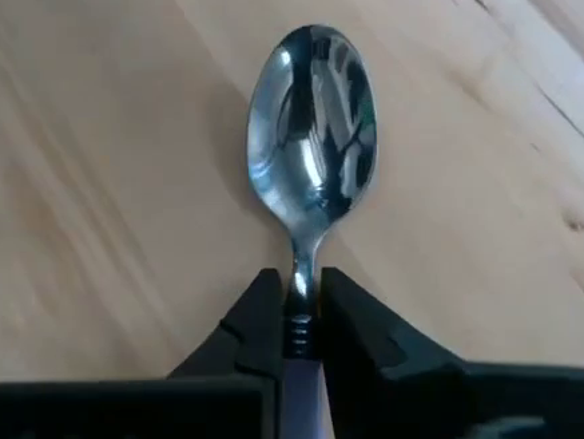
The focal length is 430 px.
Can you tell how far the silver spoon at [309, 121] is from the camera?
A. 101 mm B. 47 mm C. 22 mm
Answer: A
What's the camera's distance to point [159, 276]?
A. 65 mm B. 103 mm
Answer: B
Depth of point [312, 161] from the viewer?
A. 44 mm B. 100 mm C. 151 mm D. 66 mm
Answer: B
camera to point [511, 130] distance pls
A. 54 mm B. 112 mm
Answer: B
